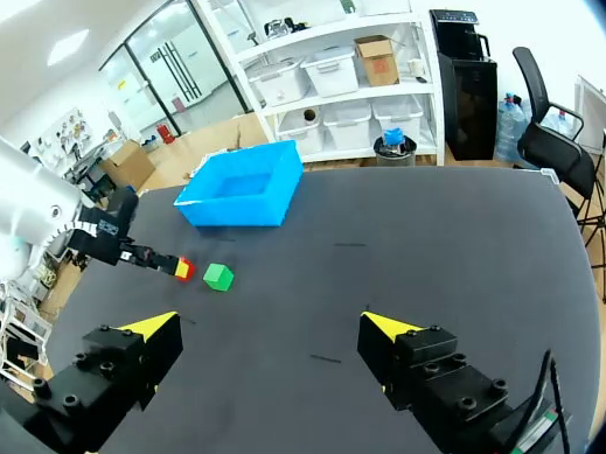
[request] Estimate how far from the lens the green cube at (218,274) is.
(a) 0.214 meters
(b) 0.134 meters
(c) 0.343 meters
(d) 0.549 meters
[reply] (c) 0.343 meters
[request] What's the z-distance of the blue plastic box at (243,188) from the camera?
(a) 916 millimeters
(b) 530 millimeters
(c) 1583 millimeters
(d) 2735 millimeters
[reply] (b) 530 millimeters
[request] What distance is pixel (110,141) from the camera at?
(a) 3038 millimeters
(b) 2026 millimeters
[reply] (a) 3038 millimeters
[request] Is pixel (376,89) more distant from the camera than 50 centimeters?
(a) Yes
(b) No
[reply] (a) Yes
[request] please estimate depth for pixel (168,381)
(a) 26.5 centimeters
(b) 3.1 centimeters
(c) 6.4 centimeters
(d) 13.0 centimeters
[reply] (a) 26.5 centimeters
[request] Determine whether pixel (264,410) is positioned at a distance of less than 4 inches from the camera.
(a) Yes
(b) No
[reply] (b) No
